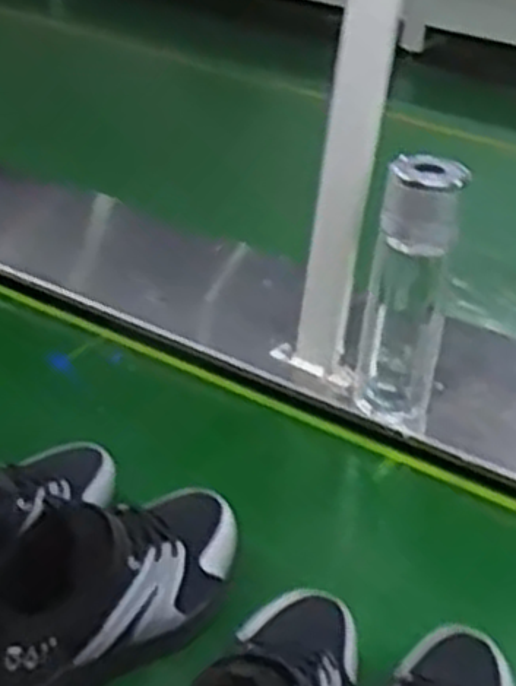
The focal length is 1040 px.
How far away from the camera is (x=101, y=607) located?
68.6 centimetres

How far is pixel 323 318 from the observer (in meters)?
1.04

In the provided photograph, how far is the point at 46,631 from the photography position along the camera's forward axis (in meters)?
0.65

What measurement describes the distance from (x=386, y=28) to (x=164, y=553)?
1.616ft

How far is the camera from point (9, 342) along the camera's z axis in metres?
1.09

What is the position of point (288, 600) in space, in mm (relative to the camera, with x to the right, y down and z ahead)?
(21, 180, 747)

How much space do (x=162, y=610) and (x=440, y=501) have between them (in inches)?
13.14

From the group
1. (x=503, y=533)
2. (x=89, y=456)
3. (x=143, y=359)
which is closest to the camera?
(x=89, y=456)

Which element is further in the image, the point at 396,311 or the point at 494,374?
the point at 494,374

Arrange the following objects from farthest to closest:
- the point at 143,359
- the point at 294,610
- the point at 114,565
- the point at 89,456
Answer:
the point at 143,359 > the point at 89,456 > the point at 294,610 > the point at 114,565

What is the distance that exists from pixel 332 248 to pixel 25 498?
0.40 meters

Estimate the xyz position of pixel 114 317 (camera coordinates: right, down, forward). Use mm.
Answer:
(-157, -28, 1140)

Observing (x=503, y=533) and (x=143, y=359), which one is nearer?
(x=503, y=533)

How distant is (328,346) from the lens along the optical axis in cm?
105.1

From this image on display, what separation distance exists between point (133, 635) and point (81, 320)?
1.605 ft

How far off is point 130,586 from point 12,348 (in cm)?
45.0

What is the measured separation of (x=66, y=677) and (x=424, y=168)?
19.98 inches

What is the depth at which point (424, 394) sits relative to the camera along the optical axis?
39.60 inches

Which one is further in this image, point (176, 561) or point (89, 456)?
point (89, 456)

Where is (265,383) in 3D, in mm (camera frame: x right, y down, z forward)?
(7, 40, 1053)

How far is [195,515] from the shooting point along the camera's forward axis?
80.6 centimetres

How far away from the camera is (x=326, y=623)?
2.384ft

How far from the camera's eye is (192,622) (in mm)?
768
